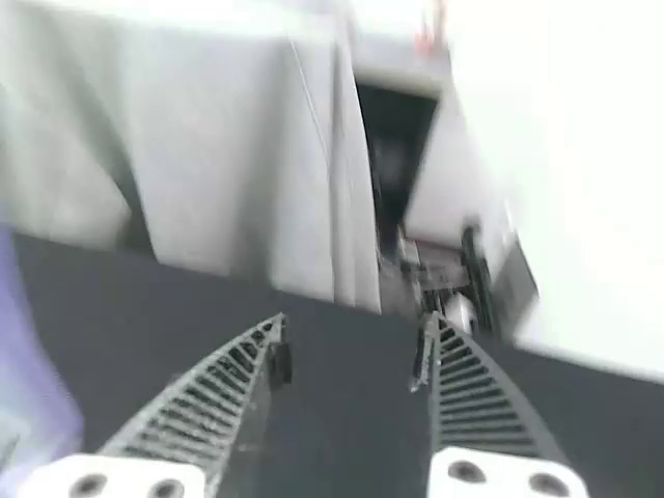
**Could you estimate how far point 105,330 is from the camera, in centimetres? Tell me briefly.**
The estimated depth of point 105,330 from the camera is 43.9 centimetres.

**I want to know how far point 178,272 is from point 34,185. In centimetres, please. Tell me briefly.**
The estimated distance from point 34,185 to point 178,272 is 29.1 centimetres.

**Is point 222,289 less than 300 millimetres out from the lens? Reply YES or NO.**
NO

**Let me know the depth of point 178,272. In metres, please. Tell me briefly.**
Point 178,272 lies at roughly 0.512 metres from the camera.

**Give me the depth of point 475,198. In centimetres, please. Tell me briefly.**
The depth of point 475,198 is 167.9 centimetres.

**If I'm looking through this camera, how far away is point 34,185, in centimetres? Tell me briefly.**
The range from the camera to point 34,185 is 64.0 centimetres.

